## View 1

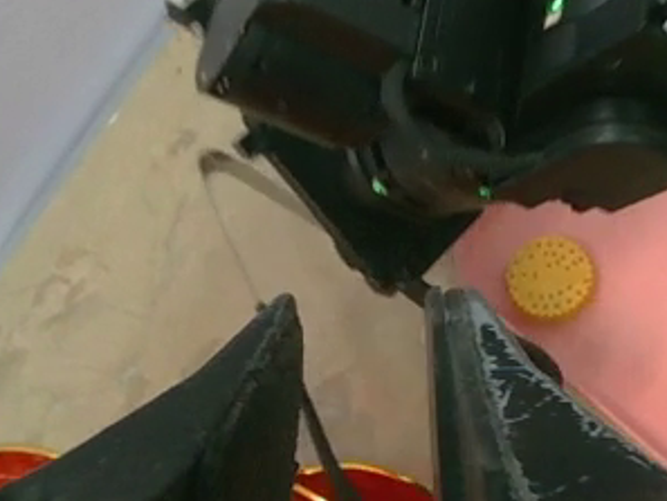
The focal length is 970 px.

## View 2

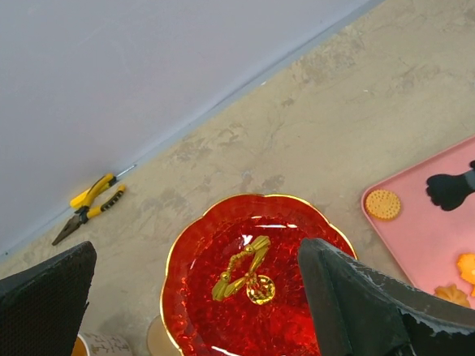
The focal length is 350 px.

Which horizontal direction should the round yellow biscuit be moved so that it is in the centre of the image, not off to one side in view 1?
Left.

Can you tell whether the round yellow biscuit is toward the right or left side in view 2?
Right.

